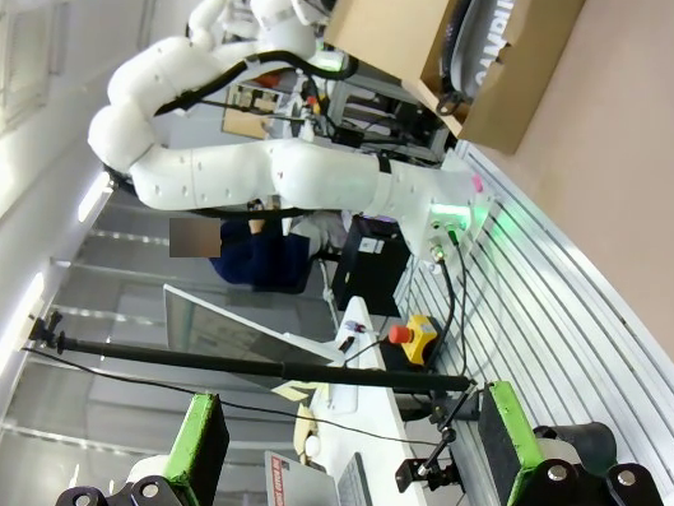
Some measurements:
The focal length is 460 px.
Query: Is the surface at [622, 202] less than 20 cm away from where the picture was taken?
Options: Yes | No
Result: No
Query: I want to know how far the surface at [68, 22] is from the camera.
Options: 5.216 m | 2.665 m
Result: 2.665 m
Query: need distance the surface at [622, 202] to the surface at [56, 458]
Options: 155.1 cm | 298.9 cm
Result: 298.9 cm
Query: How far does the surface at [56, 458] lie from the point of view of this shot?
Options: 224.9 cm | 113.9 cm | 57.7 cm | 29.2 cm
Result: 224.9 cm
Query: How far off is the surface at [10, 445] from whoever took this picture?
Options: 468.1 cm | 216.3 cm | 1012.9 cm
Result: 216.3 cm
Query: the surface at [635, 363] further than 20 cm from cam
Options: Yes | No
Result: Yes
